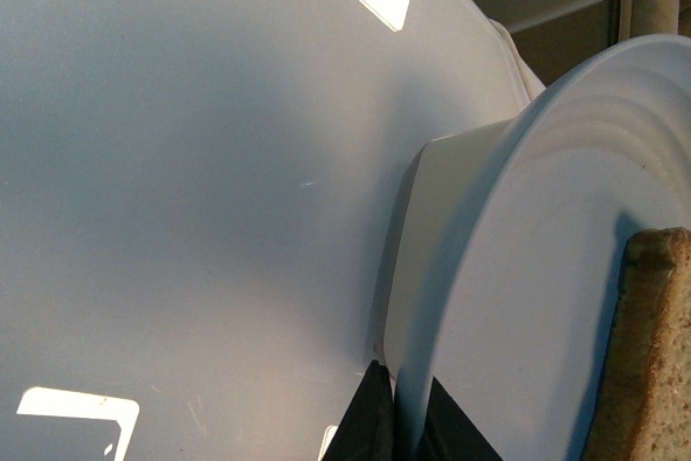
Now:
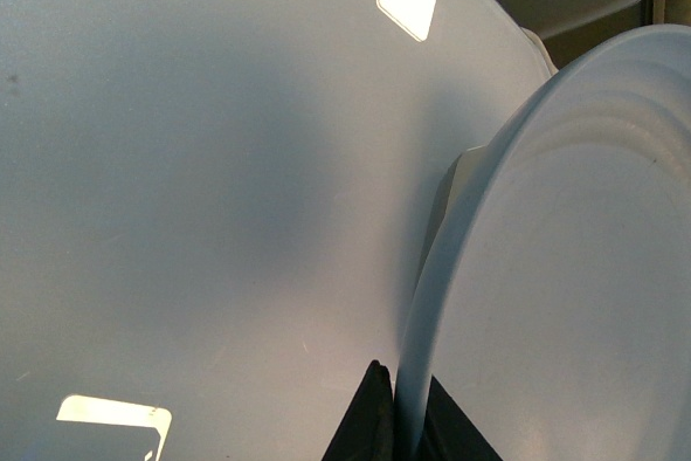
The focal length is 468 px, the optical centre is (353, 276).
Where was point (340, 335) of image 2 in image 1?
[309, 325]
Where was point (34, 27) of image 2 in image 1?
out of view
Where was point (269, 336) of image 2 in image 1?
[236, 326]
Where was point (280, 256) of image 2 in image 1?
[247, 245]
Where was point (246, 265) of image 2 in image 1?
[212, 253]
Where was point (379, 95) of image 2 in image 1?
[350, 83]
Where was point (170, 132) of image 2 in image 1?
[132, 116]
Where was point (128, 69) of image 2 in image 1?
[86, 48]
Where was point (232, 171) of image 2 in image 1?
[197, 157]
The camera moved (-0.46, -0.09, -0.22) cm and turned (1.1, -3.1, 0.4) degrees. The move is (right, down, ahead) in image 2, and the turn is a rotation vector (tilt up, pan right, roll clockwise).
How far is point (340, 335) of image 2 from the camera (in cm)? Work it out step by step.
Match in image 1: (309, 325)
Lens distortion: small
Corrected for the turn = (309, 325) rotated by (-1.1, 3.1, -0.4) degrees = (335, 334)
Shift in x = 335 - 340 = -5 px, too small to triangulate
Depth ~ 40.4 cm
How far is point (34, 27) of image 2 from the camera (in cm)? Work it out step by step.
Match in image 1: out of view, so can't triangulate
Depth ~ 27.4 cm
